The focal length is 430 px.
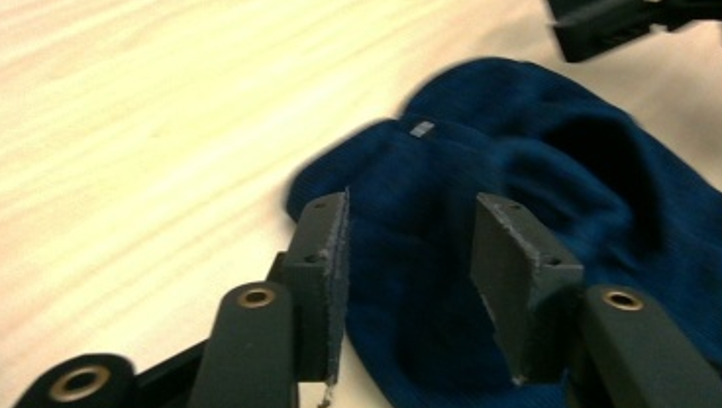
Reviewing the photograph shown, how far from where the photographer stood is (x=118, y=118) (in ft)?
0.72

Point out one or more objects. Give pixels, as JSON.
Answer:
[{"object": "blue fabric", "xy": [509, 193]}]

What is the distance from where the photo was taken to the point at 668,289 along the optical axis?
0.609 ft

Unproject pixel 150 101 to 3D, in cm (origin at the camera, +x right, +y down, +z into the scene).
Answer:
(-11.2, -5.5, 22.8)

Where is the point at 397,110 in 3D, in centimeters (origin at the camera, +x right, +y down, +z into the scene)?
(2.1, -5.3, 24.1)

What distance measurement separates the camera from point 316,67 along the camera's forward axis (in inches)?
9.97

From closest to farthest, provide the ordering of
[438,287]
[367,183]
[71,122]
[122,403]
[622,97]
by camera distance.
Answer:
[122,403]
[438,287]
[367,183]
[71,122]
[622,97]

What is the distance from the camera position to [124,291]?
17.6 cm

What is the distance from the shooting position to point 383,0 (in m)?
0.29

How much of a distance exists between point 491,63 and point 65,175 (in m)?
0.22

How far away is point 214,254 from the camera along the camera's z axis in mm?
187

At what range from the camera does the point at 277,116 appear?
0.757 feet

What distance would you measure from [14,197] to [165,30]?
126 millimetres

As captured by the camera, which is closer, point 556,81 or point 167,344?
point 167,344

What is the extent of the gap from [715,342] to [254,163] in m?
0.23

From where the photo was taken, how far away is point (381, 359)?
0.17 metres

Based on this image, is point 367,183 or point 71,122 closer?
point 367,183

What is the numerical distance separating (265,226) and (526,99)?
14.4 cm
